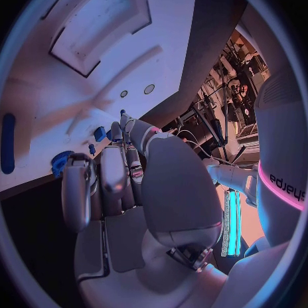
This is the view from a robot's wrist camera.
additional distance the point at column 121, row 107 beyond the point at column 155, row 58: 54 millimeters
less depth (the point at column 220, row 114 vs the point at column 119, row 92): the point at column 119, row 92
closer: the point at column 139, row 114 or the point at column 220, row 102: the point at column 139, row 114
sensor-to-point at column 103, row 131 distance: 157 millimeters
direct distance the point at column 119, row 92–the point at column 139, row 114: 124 millimeters
